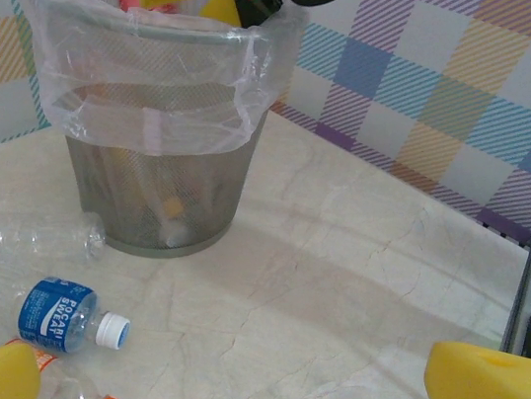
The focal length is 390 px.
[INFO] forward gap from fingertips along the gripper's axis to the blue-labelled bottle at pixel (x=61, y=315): 8.0 inches
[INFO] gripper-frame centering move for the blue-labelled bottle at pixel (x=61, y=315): 5.8 inches left, then 6.1 inches down
